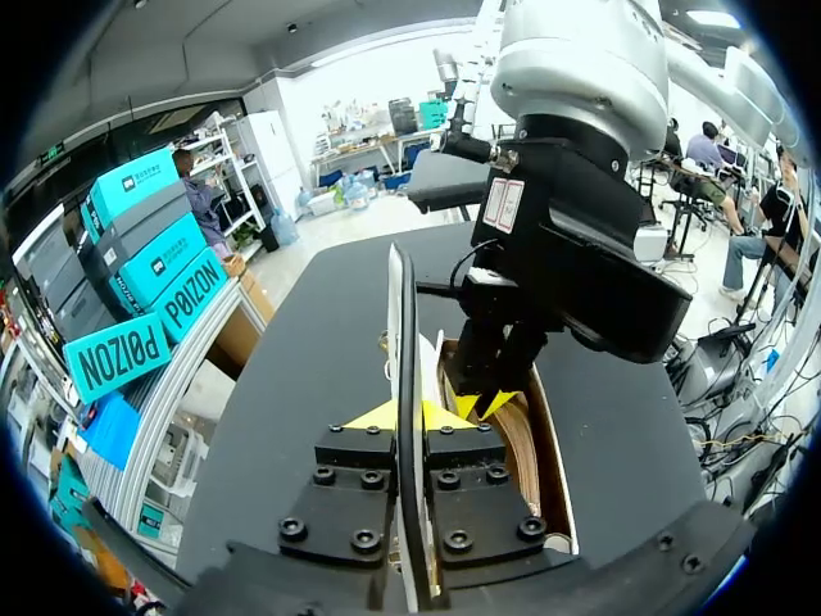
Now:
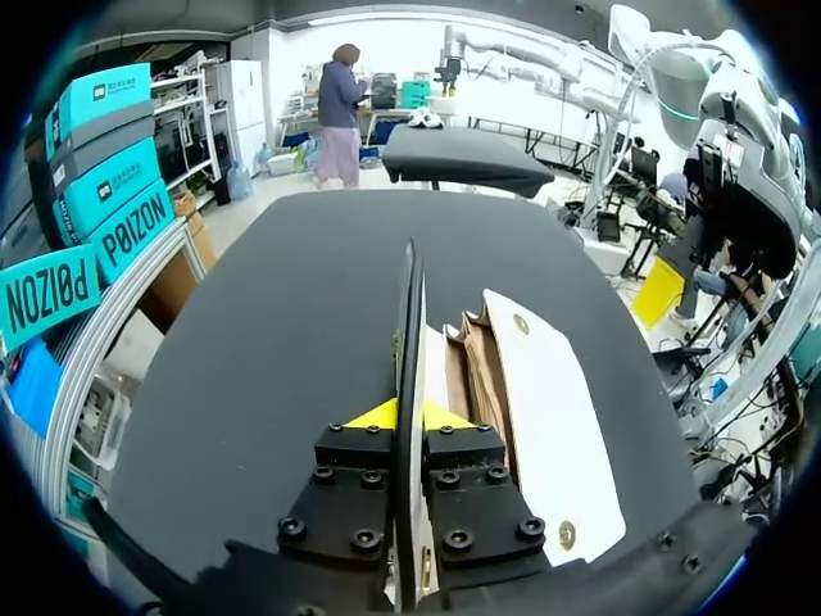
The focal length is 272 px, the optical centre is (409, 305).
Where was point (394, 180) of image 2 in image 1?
[424, 212]
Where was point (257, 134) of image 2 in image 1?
[291, 179]
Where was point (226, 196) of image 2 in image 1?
[274, 243]
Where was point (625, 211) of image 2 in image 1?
[657, 189]
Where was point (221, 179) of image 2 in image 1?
[266, 227]
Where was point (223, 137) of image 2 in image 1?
[260, 188]
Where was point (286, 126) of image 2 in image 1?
[319, 167]
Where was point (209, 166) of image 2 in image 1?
[252, 217]
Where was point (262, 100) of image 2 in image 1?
[289, 147]
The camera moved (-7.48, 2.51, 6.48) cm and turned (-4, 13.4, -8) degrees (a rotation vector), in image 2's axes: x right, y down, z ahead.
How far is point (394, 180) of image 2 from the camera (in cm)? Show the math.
Same point in image 1: (424, 212)
Lens distortion: too large to triangulate
Depth ≈ 97.7 cm
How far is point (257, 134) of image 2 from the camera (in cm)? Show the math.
Same point in image 1: (291, 179)
Lens distortion: too large to triangulate
Depth ≈ 320.3 cm
